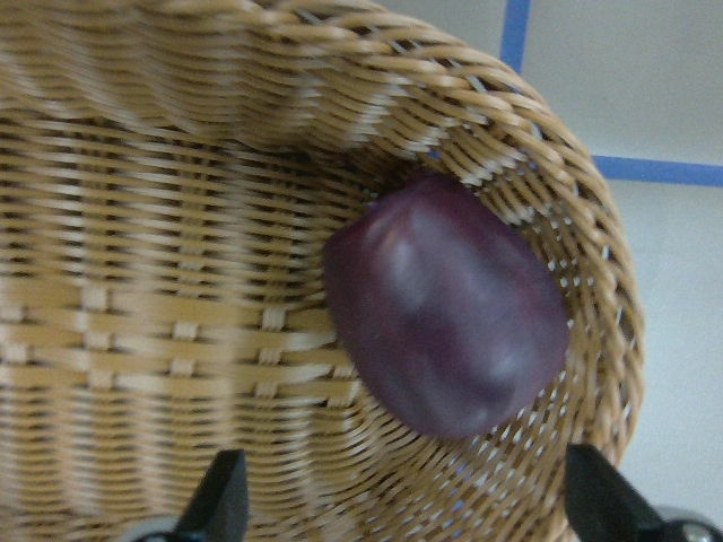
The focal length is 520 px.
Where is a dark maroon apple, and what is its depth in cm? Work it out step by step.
Pixel: (447, 311)
Endpoints: (369, 211), (518, 409)
Apparent span = sqrt((518 - 369)^2 + (409 - 211)^2) = 248 px
Actual span: about 8.1 cm
Depth = focal length * actual span / apparent span = 520 * 8.1 / 248 = 17.0 cm
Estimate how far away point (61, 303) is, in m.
0.198
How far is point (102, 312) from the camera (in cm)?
20.1
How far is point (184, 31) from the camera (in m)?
0.142
